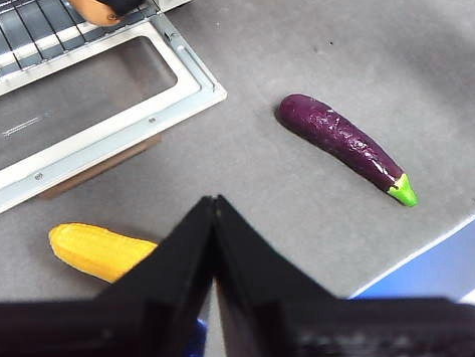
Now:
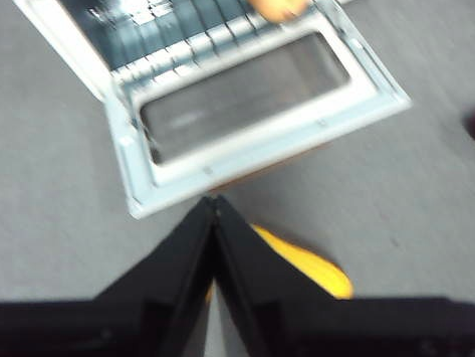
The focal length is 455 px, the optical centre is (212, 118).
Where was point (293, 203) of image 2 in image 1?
[130, 199]
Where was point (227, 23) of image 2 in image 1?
[54, 30]
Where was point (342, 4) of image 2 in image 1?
[165, 11]
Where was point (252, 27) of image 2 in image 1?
[80, 33]
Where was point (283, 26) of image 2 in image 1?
[111, 31]
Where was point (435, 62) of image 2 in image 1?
[248, 62]
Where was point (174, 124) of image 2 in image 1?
[0, 134]
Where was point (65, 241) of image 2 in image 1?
out of view
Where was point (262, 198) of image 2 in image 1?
[99, 199]
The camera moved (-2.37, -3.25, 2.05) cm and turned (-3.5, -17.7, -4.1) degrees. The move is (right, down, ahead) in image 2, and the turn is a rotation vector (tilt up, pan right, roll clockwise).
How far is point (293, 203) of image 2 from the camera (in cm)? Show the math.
In image 1: (130, 199)
Lens distortion: small
Corrected for the turn = (130, 199) rotated by (3.5, 17.7, 4.1) degrees = (267, 169)
Parallax in y = 169 − 203 = -34 px
Pixels from centre = 169 − 118 = 51 px
Depth = (focal length × move down − pixels from centre × move ahead) ÷ parallax = (455 × (-3.25) − 51 × 2.05) ÷ (-34) = (-1478.75 − 104.55) ÷ (-34) = -1583.3 ÷ (-34) = 46.6 cm
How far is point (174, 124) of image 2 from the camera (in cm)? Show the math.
In image 1: (0, 134)
Lens distortion: small
Corrected for the turn = (0, 134) rotated by (3.5, 17.7, 4.1) degrees = (154, 97)
Parallax in y = 97 − 124 = -27 px
Pixels from centre = 97 − 118 = -21 px
Depth = (focal length × move down − pixels from centre × move ahead) ÷ parallax = (455 × (-3.25) − (-21) × 2.05) ÷ (-27) = (-1478.75 − (-43.05)) ÷ (-27) = -1435.7 ÷ (-27) = 53.2 cm
